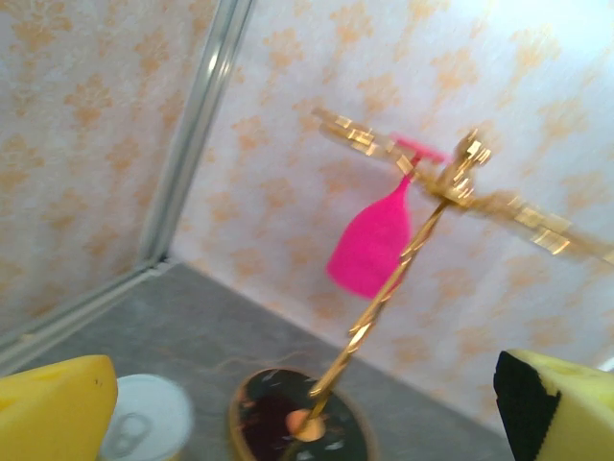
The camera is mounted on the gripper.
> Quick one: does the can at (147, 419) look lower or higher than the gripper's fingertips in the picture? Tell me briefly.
In the picture, the can at (147, 419) appears lower than the gripper's fingertips.
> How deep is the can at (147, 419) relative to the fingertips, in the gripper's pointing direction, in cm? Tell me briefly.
The can at (147, 419): 11.5 cm.
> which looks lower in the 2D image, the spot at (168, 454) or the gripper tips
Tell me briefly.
The spot at (168, 454) is lower in the 2D image.
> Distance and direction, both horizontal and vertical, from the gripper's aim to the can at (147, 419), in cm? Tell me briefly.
Approximately 11.6 cm to the left and 17.0 cm down.
